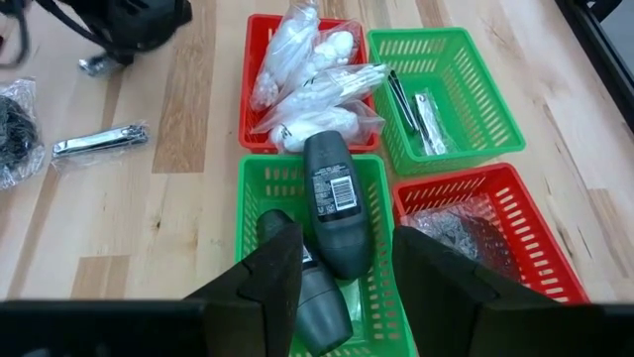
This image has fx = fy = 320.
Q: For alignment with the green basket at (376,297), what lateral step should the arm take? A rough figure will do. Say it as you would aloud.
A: thirty-six millimetres to the right
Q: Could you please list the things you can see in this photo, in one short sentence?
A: There are red and green plastic baskets, dark bottles, clear bags with white items, other small packaged items and black gripper fingers on or above a wooden table.
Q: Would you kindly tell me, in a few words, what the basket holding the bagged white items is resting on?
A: On the wooden table
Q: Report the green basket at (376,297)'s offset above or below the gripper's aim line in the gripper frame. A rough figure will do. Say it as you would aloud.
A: one hundred sixteen millimetres down
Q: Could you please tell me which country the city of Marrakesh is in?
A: Morocco
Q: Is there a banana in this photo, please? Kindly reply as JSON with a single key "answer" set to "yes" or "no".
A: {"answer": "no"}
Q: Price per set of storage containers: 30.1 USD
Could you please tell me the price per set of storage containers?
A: 30.1 USD
